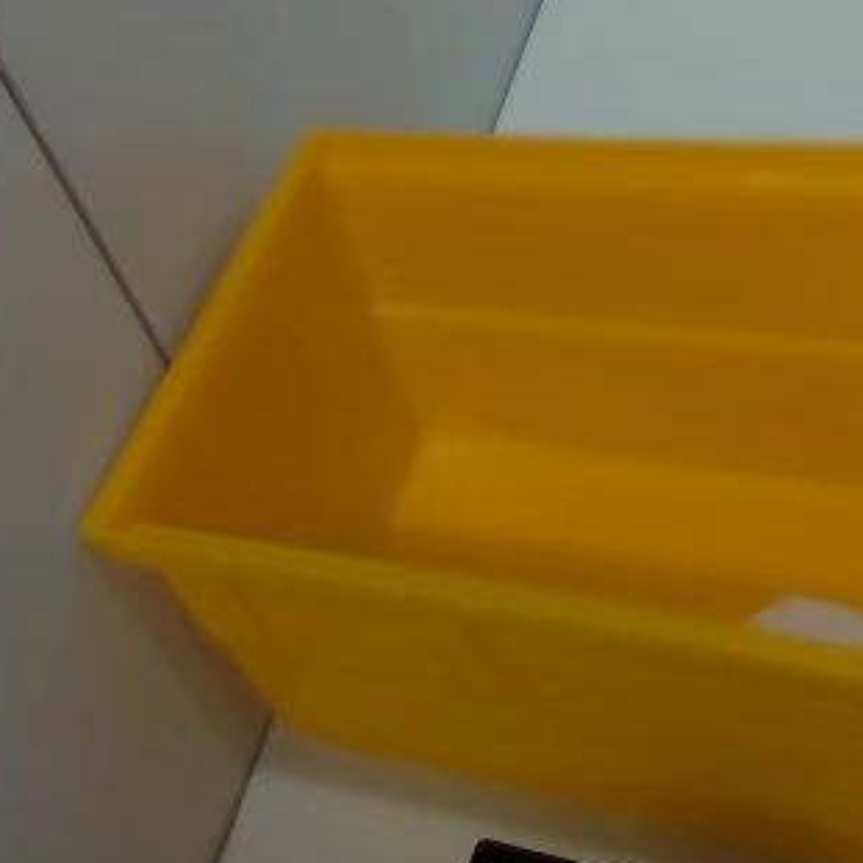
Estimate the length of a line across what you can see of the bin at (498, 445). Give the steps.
True span ≈ 16.4 cm
Opposite edges: (573, 796), (690, 146)
Span in the image = sqrt((690 - 573)^2 + (796 - 146)^2) = 660 px
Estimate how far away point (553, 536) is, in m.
0.499
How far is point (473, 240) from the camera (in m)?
0.453
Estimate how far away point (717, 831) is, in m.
0.419
